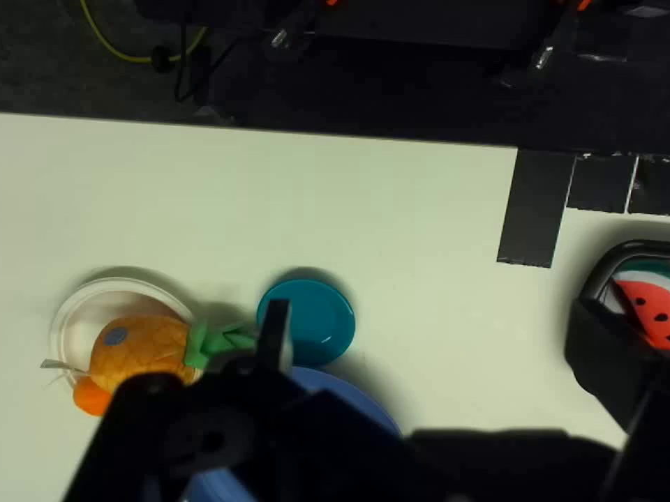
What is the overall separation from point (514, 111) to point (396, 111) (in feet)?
0.902

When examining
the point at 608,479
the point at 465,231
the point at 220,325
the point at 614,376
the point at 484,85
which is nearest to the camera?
the point at 608,479

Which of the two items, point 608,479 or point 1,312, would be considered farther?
point 1,312

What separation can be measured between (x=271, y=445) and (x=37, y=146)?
1.644ft

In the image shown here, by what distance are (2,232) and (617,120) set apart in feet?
4.055

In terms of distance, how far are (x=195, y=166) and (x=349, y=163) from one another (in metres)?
0.146

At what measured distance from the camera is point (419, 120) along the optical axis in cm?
123.7

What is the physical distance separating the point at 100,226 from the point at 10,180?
9.9 centimetres

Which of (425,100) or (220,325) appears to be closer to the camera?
(220,325)

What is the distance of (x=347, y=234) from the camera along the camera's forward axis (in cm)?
49.0

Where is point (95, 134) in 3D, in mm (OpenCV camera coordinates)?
(-227, -111, 484)

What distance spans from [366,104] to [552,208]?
0.843 meters

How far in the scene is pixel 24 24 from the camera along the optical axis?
4.212ft

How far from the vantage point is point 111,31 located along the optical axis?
127.6 cm

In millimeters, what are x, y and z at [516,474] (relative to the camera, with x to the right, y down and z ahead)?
(31, 38, 87)

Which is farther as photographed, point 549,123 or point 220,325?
point 549,123

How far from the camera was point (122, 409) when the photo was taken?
100mm

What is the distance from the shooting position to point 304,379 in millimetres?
516

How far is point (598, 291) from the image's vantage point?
0.458m

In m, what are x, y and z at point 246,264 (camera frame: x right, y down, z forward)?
(-0.089, 0.014, 0.509)

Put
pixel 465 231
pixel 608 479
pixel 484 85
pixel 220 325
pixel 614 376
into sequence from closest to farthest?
pixel 608 479
pixel 614 376
pixel 465 231
pixel 220 325
pixel 484 85

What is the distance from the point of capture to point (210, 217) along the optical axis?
49.8 centimetres

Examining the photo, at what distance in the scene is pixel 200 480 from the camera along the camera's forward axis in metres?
0.571
